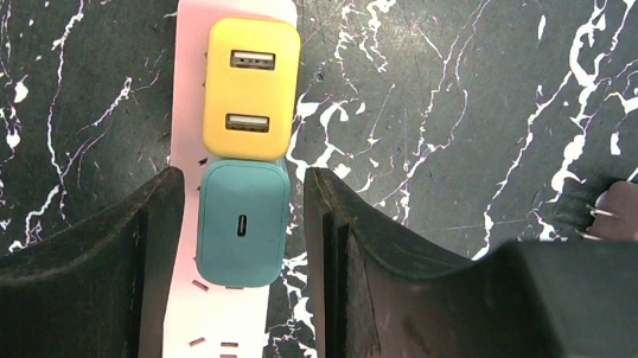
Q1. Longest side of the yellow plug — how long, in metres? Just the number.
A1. 0.040

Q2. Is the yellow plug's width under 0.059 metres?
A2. yes

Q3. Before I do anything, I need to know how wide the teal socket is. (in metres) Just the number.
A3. 0.027

